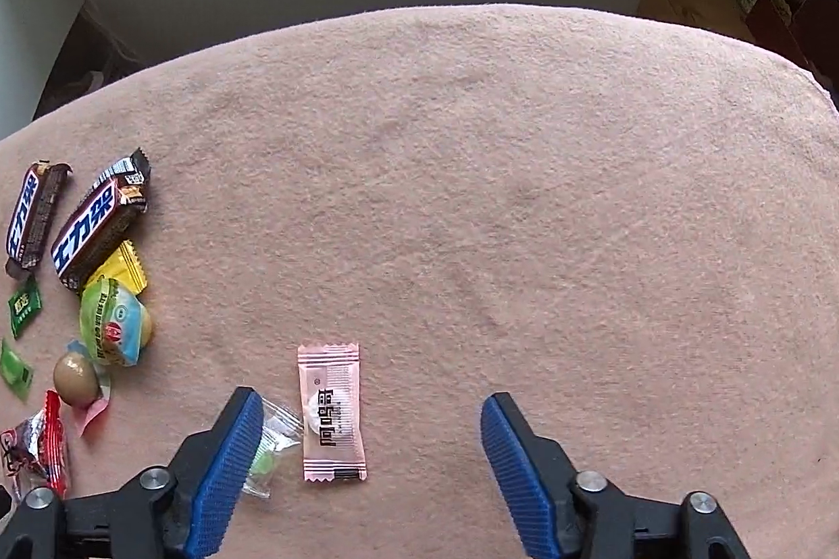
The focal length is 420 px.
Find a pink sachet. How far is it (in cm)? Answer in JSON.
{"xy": [333, 454], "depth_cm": 14.0}
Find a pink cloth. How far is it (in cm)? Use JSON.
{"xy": [615, 222], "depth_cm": 13.1}
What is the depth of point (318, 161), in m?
0.160
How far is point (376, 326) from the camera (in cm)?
14.6
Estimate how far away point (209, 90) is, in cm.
18.0
